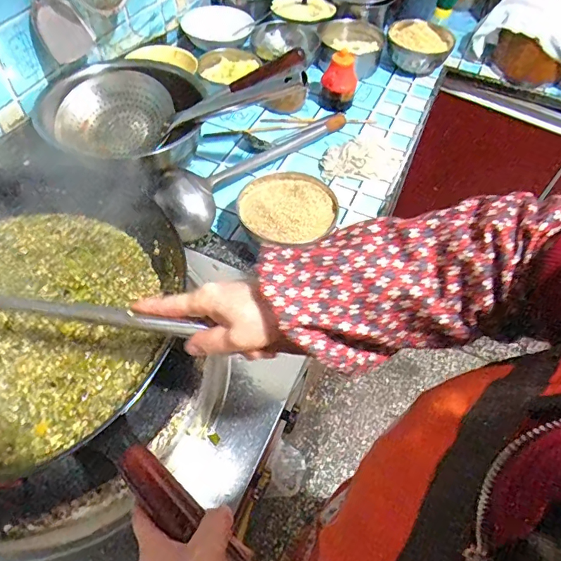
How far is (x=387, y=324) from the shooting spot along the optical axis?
34.5cm

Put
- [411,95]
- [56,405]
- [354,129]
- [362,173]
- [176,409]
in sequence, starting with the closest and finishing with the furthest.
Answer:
1. [56,405]
2. [176,409]
3. [362,173]
4. [354,129]
5. [411,95]

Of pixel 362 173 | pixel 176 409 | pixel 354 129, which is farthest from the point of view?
pixel 354 129

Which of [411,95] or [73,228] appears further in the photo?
[411,95]

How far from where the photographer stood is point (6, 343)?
0.47 metres

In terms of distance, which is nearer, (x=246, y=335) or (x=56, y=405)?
(x=246, y=335)

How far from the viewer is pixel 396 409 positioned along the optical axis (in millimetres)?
1415

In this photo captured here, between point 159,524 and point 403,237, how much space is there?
281mm

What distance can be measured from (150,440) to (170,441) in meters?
0.02

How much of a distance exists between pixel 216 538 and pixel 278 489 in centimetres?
81.4

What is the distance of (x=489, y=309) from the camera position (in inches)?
12.97

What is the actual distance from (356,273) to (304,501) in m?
1.07

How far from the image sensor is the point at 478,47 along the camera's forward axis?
1046 mm

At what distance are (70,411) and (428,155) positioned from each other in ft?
4.25

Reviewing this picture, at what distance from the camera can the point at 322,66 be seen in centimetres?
102.8

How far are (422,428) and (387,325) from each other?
8.5 cm

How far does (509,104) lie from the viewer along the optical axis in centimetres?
111.5

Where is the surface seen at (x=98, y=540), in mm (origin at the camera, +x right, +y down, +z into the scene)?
(-191, 272, 468)

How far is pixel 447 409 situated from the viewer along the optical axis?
0.28 meters

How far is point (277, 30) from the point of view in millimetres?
983

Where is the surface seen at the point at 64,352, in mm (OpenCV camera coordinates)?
(-227, 76, 469)

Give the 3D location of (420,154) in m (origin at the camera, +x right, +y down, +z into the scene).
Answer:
(0.446, -0.400, 1.419)

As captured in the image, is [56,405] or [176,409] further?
[176,409]
